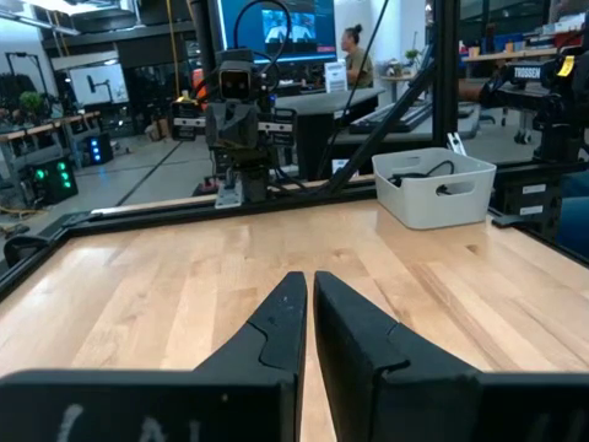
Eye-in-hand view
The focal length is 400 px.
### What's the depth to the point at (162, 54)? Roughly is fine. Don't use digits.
four hundred eighty-five centimetres

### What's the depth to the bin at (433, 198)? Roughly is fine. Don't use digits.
fifty-eight centimetres

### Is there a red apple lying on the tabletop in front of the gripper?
No, there is no red apple on the tabletop.

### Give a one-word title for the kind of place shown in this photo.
Workshop

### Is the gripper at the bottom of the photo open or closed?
The gripper is almost fully closed, with only a thin gap between its fingers.

